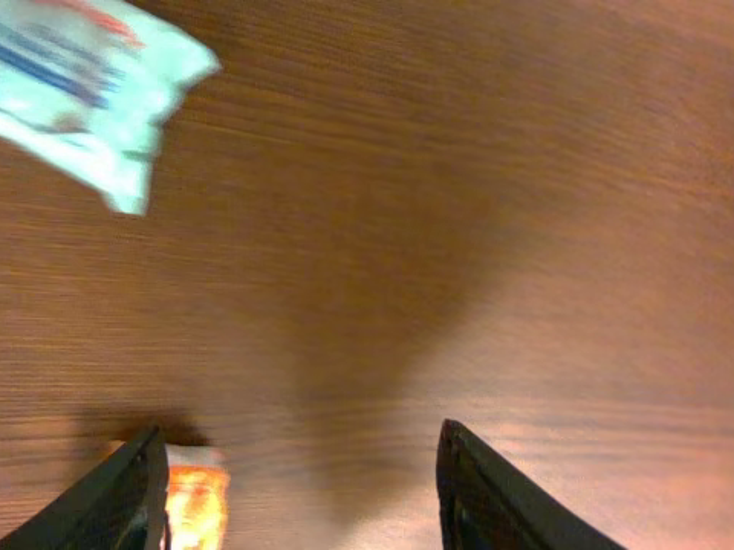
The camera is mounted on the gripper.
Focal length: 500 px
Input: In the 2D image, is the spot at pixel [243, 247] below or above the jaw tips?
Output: above
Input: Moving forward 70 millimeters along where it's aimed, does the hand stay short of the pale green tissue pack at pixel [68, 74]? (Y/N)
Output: Y
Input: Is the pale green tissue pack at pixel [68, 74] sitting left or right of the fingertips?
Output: left
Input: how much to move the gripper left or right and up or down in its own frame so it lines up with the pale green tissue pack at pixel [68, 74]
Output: left: 87 millimeters / up: 59 millimeters
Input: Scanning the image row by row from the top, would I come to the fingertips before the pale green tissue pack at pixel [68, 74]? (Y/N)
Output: N
